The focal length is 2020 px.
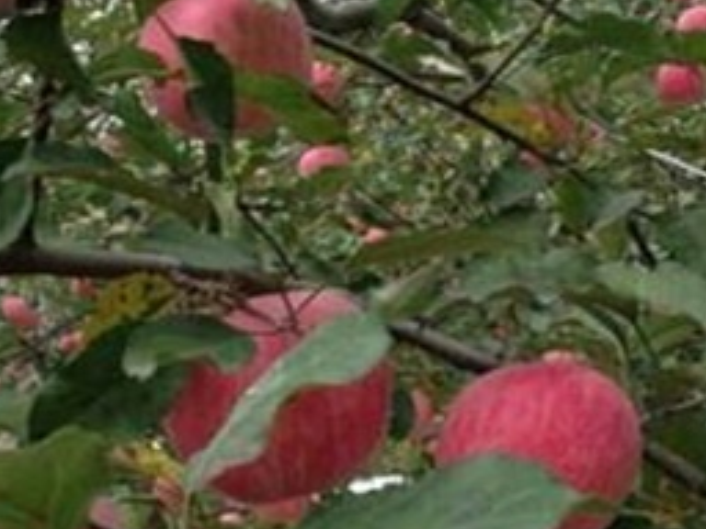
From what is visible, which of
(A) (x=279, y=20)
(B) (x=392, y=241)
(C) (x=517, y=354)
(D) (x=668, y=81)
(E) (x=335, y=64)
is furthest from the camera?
(D) (x=668, y=81)

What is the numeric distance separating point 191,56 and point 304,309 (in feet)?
0.33

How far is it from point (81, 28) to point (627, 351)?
0.66 m

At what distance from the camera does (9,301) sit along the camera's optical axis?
2.45 metres

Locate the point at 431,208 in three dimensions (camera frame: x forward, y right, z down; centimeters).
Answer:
(235, 9, -7)

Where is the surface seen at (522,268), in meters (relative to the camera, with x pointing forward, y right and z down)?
(0.73, 0.06, 0.00)

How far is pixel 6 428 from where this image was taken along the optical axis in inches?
31.5

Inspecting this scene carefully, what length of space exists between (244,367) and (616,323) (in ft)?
0.59

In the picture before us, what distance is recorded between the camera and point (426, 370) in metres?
1.46

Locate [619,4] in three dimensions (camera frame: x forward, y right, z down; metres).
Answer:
(2.82, 0.37, -0.37)

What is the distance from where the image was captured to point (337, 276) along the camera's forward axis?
0.80 meters

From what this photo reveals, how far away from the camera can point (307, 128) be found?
2.42 ft

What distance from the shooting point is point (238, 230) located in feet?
2.41

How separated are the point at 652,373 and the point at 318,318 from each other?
238 mm

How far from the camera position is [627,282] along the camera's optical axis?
71 centimetres

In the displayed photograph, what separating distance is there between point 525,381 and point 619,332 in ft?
0.27

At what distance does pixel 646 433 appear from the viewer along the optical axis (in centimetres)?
84

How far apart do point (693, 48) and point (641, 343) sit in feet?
0.41

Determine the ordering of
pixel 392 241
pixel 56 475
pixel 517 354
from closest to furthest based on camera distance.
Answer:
pixel 56 475 < pixel 392 241 < pixel 517 354

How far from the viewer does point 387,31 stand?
116 cm

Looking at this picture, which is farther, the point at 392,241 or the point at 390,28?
the point at 390,28

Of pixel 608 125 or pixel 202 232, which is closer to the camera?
pixel 202 232
